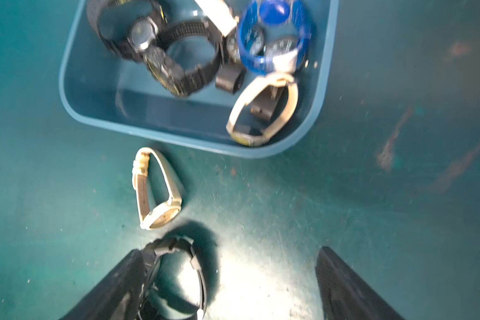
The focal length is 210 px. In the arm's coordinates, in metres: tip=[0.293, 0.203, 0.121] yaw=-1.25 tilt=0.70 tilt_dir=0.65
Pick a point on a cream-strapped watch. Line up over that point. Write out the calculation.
Cream-strapped watch: pixel (157, 217)
Spot straight below the gripper: (255, 228)
Gap right in the image ~ -0.087 m
Gap up in the image ~ 0.010 m
Image right, in the arm's axes = (cos(yaw), sin(yaw)) = (cos(-1.25), sin(-1.25)) = (0.315, -0.949)
Image up, in the arm's axes = (-sin(yaw), cos(yaw)) = (0.949, 0.315)
Move = gap right * image right + gap up * image up = -0.087 * (0.315, -0.949) + 0.010 * (0.949, 0.315) = (-0.018, 0.086) m
New position = tip + move = (0.293, 0.203) + (-0.018, 0.086) = (0.275, 0.289) m
Distance to move = sqrt((-0.018)**2 + 0.086**2) = 0.088 m
Lined up before moving (within 0.02 m)? 0.088 >= 0.02, so no
